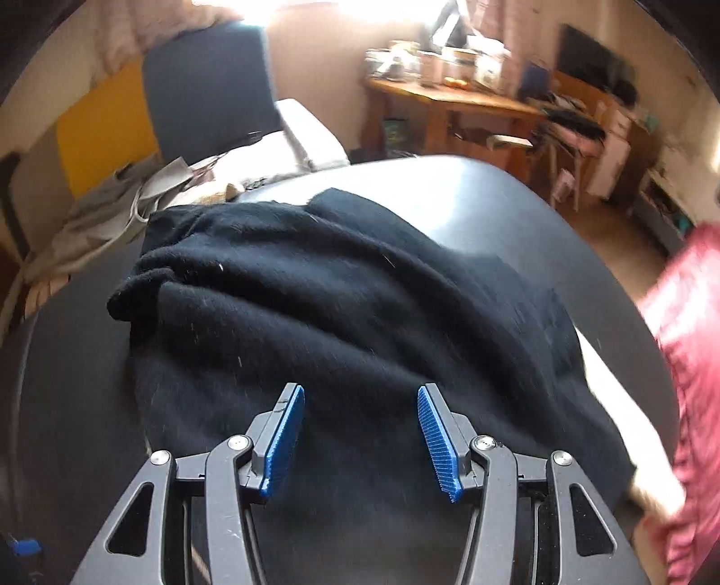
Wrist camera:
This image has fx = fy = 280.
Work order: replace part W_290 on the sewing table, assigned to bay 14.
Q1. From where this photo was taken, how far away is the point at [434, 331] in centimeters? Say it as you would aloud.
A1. fifteen centimetres

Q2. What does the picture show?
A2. It shows a gripper with blue pads over a dark piece of fabric on a black surface in a cluttered, sunlit room.

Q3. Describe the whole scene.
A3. A two-fingered gripper with blue pads is held over a dark, crumpled cloth lying on a smooth black surface. Behind it are a chair or sofa with yellow and blue-grey sections, a wooden table crowded with containers, and bright light from a window. Shiny pinkish-red fabric hangs at the right edge.

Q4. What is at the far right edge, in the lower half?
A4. Shiny pinkish-red fabric

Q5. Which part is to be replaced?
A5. W_290

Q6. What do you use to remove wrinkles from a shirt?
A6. An iron

